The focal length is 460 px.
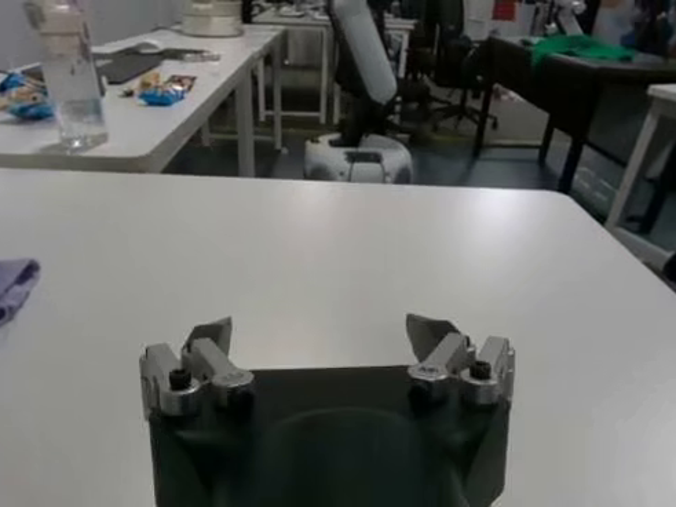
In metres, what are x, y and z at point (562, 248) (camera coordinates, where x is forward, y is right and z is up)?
(0.485, 0.237, 0.005)

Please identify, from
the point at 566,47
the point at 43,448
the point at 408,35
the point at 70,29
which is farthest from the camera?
the point at 408,35

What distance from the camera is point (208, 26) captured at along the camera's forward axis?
2.042 m

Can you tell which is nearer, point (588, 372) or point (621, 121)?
point (588, 372)

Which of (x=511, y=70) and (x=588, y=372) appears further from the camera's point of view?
(x=511, y=70)

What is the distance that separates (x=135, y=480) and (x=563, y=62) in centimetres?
232.0

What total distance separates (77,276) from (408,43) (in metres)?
3.765

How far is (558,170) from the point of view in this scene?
305.6cm

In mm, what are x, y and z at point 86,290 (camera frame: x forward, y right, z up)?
(386, -216, -31)

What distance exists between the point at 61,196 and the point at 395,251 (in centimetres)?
40.3

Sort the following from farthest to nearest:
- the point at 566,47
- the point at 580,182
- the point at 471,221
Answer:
the point at 580,182 → the point at 566,47 → the point at 471,221

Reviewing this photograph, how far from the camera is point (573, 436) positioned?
282 millimetres

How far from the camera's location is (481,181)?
9.356 feet

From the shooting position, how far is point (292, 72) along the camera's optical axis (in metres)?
5.035

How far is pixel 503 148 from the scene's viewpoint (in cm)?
341.0

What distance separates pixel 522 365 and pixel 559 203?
32.6 cm

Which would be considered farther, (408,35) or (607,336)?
(408,35)

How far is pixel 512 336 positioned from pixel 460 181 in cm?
260.6

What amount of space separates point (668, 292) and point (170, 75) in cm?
122.8

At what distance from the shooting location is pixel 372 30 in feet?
6.765

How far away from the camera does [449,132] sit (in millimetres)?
3684

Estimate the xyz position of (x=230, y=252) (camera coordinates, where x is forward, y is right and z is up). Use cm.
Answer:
(44.7, -10.6, 0.1)

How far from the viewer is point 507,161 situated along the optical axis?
315.9cm
